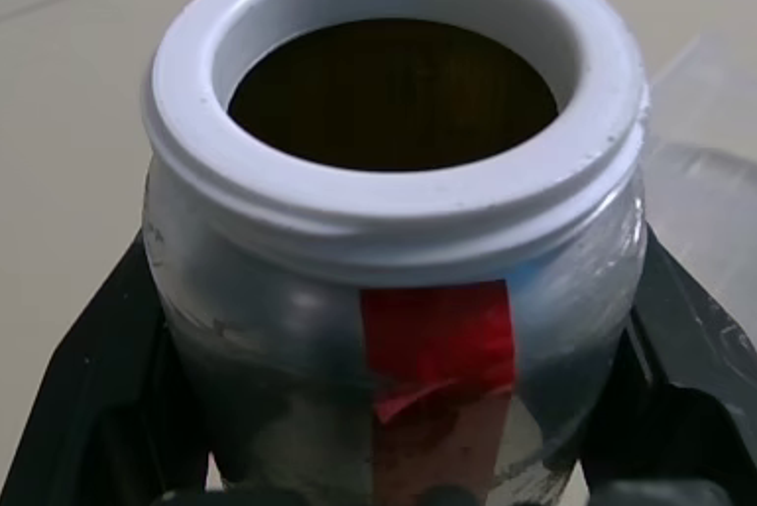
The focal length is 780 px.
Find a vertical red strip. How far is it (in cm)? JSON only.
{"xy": [437, 341], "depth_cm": 6.8}
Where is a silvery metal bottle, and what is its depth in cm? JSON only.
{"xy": [394, 258], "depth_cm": 6.5}
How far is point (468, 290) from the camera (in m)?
0.068
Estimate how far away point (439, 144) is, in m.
0.101
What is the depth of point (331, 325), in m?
0.069
